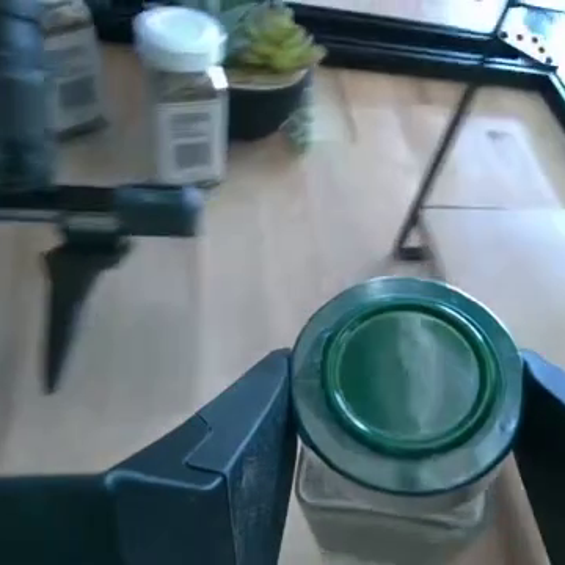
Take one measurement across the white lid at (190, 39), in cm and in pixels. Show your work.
Physical span ≈ 4.6 cm
Opposite edges: (135, 39), (225, 39)
Apparent span = 225 − 135 = 90 px
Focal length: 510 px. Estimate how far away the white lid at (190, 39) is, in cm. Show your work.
Depth = focal length × physical span / apparent span = 510 × 4.6 / 90 = 26.1 cm
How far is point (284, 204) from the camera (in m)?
0.365
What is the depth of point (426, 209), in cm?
32.9
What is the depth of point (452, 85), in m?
0.519
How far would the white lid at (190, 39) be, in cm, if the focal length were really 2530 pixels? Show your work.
Depth = focal length × physical span / apparent span = 2530 × 4.6 / 90 = 129.3 cm
